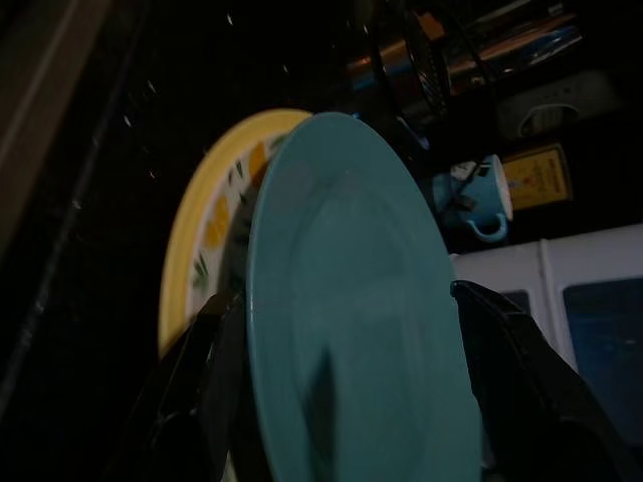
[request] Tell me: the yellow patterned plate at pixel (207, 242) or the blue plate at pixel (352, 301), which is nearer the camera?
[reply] the yellow patterned plate
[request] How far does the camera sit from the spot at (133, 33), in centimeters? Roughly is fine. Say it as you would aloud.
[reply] seventeen centimetres
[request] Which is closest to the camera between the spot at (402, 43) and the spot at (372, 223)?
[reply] the spot at (372, 223)
